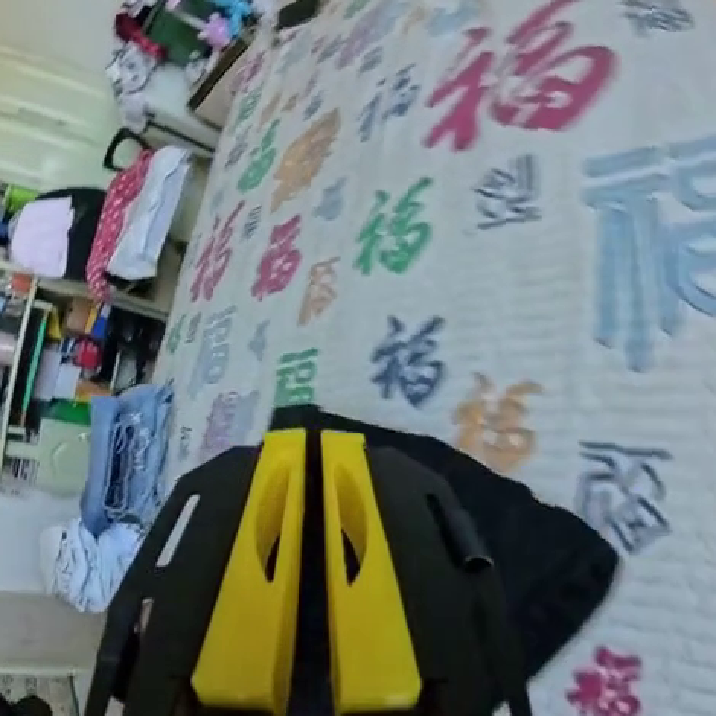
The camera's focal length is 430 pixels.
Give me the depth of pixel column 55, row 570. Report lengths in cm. 68.1 cm
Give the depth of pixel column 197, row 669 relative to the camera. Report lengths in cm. 5.1 cm
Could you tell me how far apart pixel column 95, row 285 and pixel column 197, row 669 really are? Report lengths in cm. 184.2 cm
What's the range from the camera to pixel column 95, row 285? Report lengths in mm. 1541 mm
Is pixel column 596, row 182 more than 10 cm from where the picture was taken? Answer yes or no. yes
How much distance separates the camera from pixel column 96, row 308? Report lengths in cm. 223.1 cm
